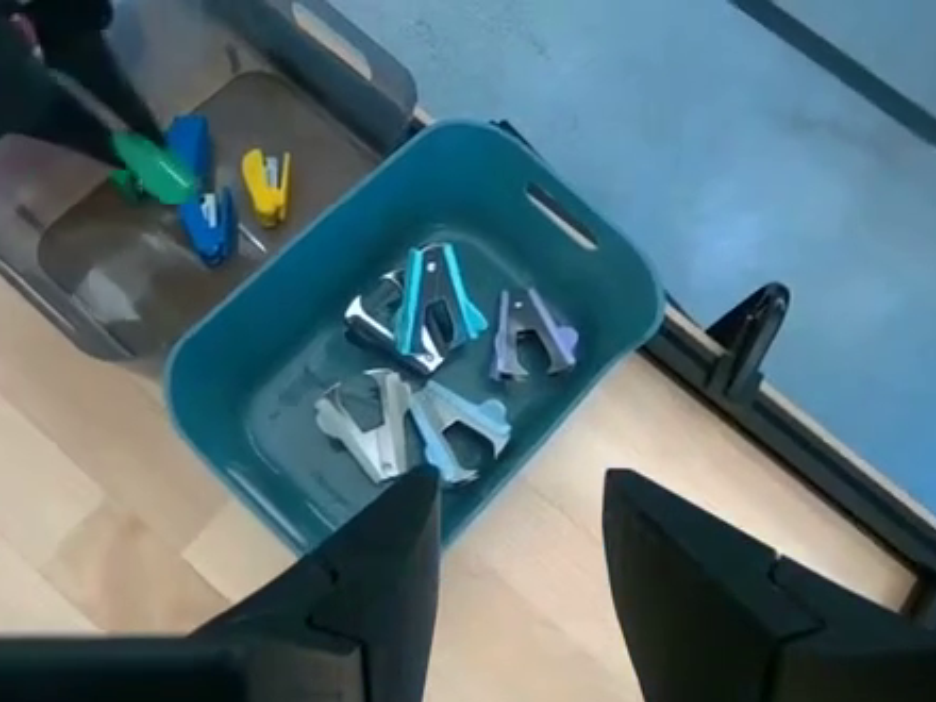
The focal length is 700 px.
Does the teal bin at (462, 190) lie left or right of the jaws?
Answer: Easy: left.
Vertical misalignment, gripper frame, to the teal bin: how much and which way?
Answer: Target offset 2.1 centimetres up.
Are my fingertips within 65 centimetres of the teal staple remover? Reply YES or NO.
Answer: YES
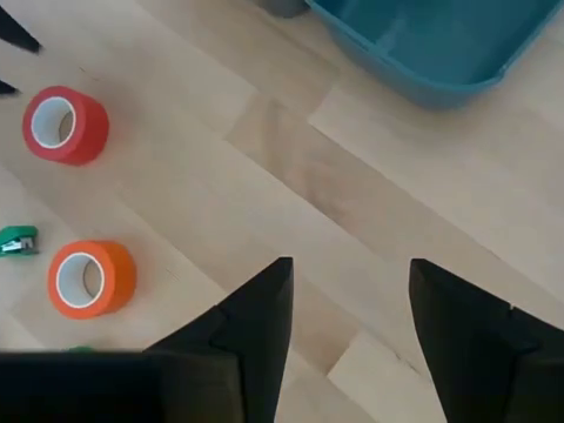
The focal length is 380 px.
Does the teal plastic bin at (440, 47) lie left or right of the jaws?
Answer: Easy: right.
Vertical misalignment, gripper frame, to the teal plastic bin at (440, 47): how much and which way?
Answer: Target offset 6.9 centimetres up.
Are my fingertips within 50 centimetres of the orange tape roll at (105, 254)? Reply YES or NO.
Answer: YES
